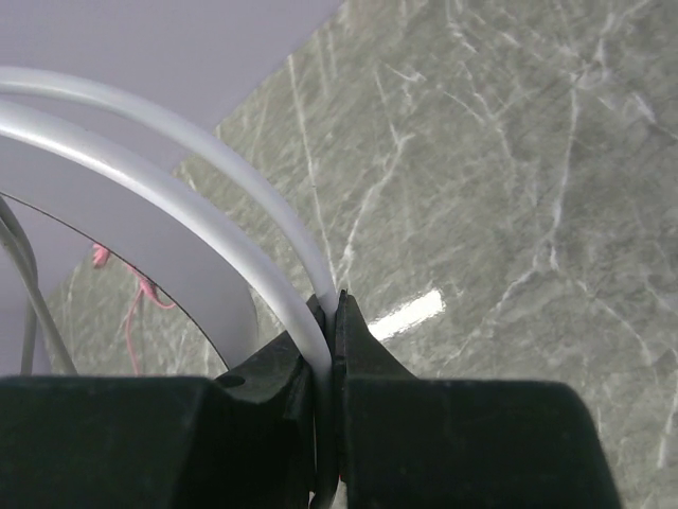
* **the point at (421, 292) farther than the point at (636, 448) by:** 10.0 centimetres.
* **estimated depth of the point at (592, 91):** 36.5 centimetres.
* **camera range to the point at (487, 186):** 41.0 centimetres.
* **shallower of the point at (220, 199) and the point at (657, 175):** The point at (657, 175).
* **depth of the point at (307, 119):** 52.5 centimetres.
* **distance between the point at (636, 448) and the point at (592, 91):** 30.7 centimetres.
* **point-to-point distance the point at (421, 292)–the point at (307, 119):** 25.9 centimetres.
